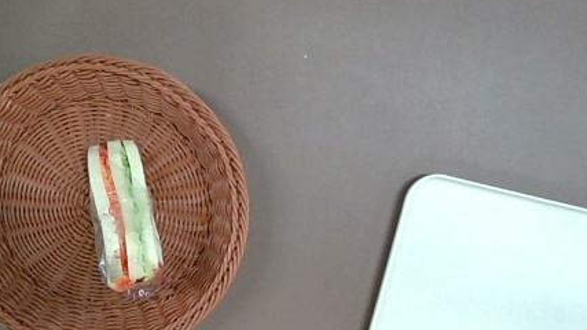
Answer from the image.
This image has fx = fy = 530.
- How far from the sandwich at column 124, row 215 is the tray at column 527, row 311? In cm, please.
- 45.5 cm
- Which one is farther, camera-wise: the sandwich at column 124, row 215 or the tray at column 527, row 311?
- the tray
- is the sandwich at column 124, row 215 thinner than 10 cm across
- yep
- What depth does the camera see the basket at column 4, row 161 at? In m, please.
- 0.539 m
